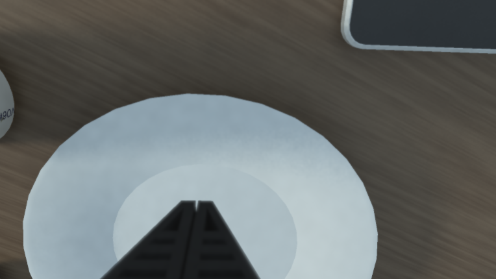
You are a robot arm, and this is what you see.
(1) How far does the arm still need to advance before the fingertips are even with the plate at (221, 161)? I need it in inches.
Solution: In the gripper's forward direction, the gap from the tips to the plate measures 3 in.
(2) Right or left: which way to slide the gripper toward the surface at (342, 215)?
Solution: Aligning the TCP with the surface at (342, 215) requires a shift to the right.
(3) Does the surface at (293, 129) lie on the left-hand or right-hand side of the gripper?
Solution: In the photo, the surface at (293, 129) is found to the right of the gripper.
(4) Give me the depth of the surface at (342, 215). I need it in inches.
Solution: The z-distance from the camera to the surface at (342, 215) is 7 in.
